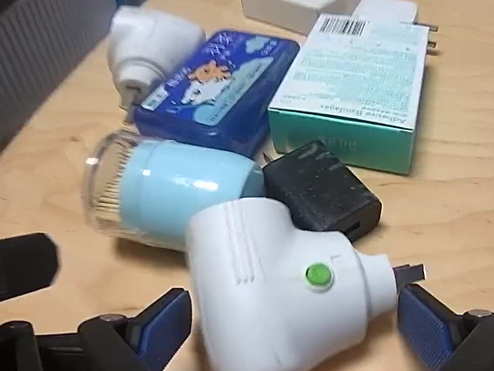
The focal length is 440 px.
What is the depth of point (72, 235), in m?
0.199
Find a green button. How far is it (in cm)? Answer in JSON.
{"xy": [319, 274], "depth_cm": 12.8}
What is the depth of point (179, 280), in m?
0.179
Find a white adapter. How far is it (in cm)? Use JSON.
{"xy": [283, 297], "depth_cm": 12.4}
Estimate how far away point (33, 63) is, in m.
0.481
